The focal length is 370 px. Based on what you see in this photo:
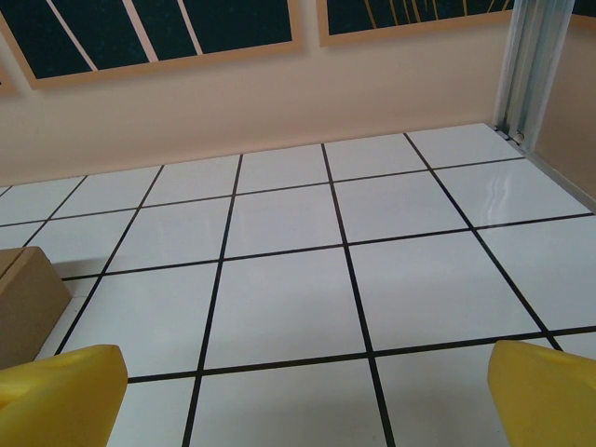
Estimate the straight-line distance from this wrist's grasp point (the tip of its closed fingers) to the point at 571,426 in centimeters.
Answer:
5.5

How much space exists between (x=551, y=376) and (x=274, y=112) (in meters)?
0.437

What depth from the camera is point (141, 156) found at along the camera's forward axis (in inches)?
19.27

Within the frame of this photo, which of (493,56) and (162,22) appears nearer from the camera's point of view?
(162,22)

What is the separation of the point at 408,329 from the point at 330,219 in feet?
0.418

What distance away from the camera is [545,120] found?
0.430 m

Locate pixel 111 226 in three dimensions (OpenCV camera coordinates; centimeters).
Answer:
(-18.2, -0.1, 35.7)

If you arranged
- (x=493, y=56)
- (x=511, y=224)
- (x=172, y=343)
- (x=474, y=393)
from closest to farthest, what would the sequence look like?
(x=474, y=393) < (x=172, y=343) < (x=511, y=224) < (x=493, y=56)

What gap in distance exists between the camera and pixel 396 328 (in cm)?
22.2

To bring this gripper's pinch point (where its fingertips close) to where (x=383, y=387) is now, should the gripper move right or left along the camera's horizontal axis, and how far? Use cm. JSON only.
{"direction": "right", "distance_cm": 4.3}

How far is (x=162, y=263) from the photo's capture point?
30.1 centimetres

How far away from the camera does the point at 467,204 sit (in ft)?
1.027

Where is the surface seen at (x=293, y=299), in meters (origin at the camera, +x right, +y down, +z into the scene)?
(-0.003, 0.049, 0.251)

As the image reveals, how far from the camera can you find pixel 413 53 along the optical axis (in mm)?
433

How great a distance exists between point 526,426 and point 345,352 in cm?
13.9

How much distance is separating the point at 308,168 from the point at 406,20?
0.665 ft

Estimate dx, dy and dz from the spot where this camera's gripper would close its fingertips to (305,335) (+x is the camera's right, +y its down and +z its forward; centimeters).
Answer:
(0.3, 3.2, 13.3)

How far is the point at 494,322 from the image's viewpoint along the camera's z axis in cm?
21.6

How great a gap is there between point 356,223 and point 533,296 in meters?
0.137

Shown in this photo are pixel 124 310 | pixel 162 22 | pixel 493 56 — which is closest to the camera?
pixel 124 310

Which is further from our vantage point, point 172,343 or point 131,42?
point 131,42

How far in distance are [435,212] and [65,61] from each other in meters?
0.441

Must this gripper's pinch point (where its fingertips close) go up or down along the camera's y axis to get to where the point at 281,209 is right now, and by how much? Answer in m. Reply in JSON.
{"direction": "up", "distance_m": 0.051}

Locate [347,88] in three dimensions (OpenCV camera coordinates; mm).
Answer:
(62, -171, 452)

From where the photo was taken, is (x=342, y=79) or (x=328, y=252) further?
(x=342, y=79)

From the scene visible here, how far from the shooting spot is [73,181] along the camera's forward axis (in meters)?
0.455

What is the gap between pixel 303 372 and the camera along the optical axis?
0.206 metres
